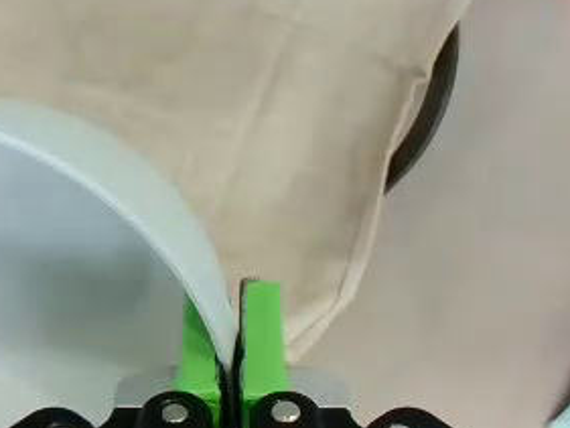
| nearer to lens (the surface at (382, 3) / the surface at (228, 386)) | The surface at (228, 386). |
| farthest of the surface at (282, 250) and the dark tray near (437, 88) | The surface at (282, 250). |
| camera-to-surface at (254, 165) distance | 16 in. |
